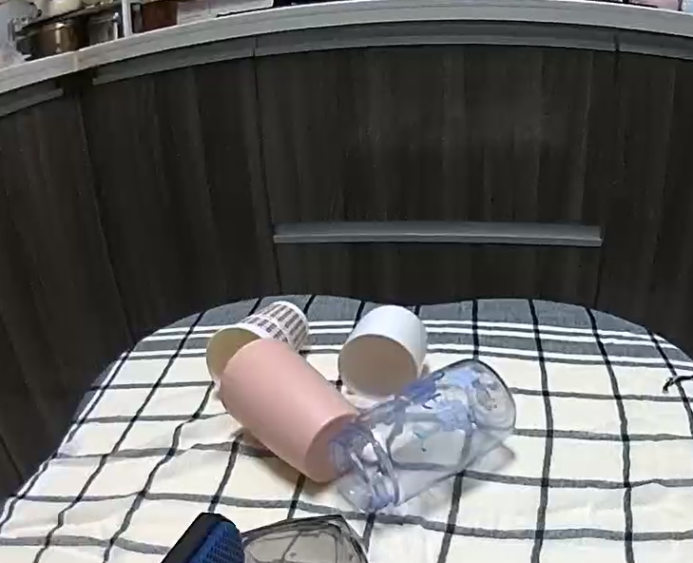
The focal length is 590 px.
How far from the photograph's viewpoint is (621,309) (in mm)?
997

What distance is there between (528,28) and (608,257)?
0.429 m

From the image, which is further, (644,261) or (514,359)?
(644,261)

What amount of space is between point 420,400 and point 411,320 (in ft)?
0.414

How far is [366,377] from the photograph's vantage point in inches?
18.72

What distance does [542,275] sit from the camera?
1.001 metres

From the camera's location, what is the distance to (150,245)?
115.7cm

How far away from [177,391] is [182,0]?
131.2 cm

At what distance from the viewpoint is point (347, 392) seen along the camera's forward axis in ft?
1.634

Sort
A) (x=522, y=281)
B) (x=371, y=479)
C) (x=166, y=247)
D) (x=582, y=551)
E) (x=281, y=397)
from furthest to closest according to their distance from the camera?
1. (x=166, y=247)
2. (x=522, y=281)
3. (x=281, y=397)
4. (x=371, y=479)
5. (x=582, y=551)

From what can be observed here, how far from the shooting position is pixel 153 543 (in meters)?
0.364

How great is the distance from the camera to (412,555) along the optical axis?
337 mm

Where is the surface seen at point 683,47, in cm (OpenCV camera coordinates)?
(51.5, -40.0, 77.5)

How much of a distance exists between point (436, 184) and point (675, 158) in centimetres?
41.3

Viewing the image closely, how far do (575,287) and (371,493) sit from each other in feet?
2.437

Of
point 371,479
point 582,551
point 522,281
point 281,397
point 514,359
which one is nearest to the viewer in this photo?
point 582,551

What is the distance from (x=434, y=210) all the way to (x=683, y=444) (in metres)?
0.679

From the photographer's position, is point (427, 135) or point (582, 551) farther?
point (427, 135)

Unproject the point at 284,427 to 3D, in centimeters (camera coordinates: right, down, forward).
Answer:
(-4.5, 10.0, 39.9)

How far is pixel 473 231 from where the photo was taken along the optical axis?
998 mm

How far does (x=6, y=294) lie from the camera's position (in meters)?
0.881

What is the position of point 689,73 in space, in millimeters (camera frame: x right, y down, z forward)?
(533, -360, 792)

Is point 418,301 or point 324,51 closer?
point 324,51
